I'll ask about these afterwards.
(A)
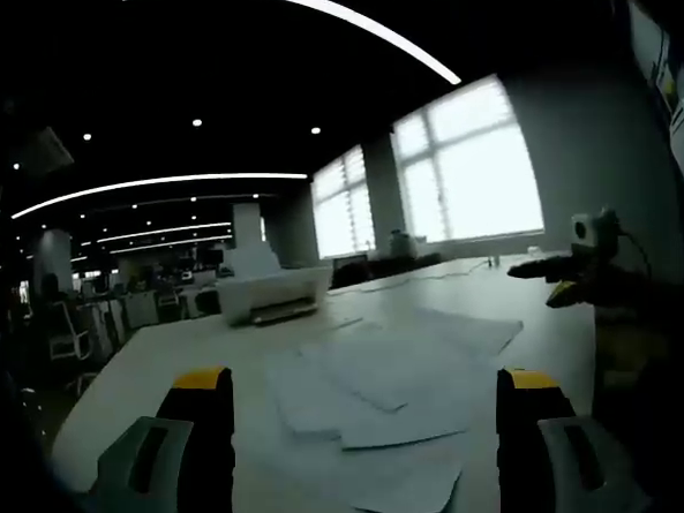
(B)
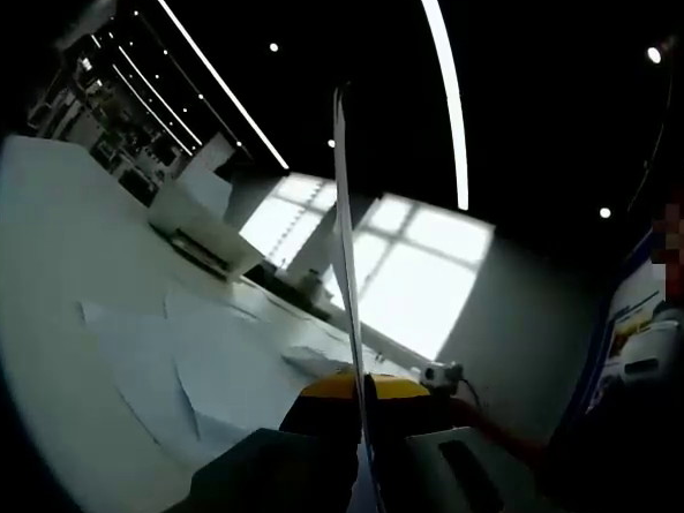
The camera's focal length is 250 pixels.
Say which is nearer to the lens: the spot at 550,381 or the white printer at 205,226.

The white printer at 205,226

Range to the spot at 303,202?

416.8 cm

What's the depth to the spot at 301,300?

249.7 cm

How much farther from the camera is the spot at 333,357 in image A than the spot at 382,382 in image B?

33.3 cm

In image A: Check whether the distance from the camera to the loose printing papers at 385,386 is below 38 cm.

Yes

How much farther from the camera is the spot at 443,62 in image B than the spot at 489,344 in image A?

88.1 cm

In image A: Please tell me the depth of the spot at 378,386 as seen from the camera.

29.6 cm

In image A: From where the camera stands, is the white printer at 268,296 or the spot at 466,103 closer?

The white printer at 268,296

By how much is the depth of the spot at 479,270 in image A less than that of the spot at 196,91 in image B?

232.2 cm

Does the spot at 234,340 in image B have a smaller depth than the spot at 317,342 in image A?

Yes

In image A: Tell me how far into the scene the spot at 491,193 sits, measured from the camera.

211.8 cm

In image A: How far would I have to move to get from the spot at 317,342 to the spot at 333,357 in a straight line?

10.1 cm

